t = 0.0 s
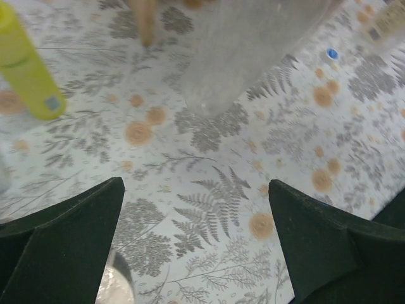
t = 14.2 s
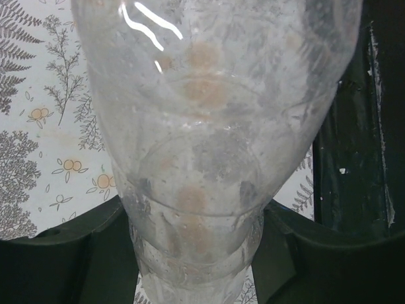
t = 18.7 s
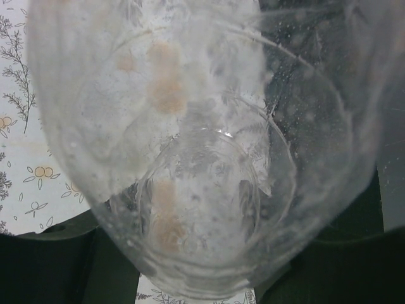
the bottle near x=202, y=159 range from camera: 253 mm.
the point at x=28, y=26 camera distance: 248 mm.
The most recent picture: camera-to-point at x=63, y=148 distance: 249 mm.
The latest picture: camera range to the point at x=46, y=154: 236 mm.
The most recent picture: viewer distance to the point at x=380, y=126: 287 mm.
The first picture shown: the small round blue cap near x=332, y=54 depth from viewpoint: 509 mm.
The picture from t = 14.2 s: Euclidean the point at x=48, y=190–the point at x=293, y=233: 228 mm.
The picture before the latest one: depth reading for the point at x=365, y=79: 274 mm.
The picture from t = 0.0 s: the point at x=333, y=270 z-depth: 79 mm.
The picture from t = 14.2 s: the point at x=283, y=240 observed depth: 77 mm.
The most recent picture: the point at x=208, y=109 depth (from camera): 258 mm.
